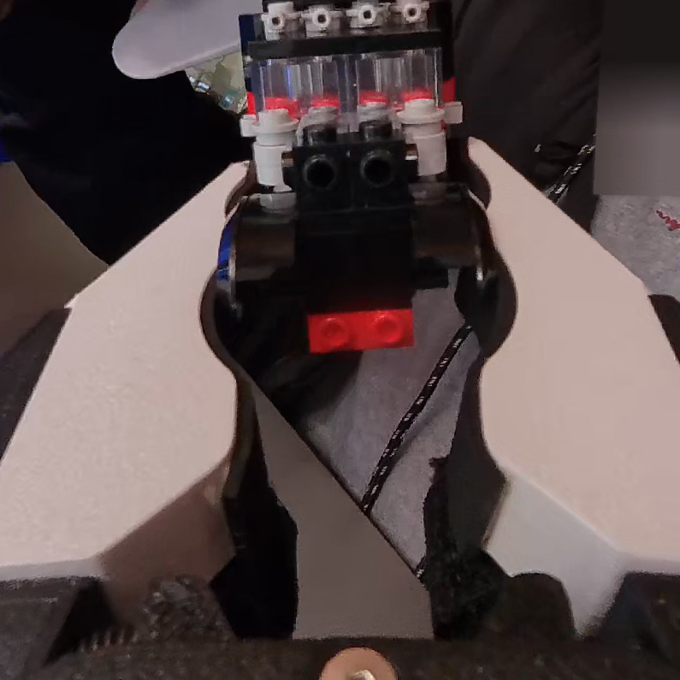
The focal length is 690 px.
Question: Estimate how far from the lens the partly built lego vehicle seen at (347, 172) is. I need it in centimeters.
Answer: 10.0

Question: So which is further, point (67, 487) or point (25, 110)?
Answer: point (25, 110)

Question: Which of these two is further from the camera: point (138, 544), point (409, 279)?
Answer: point (409, 279)

Question: depth of point (381, 335)
I need it in centimeters.
Answer: 11.6

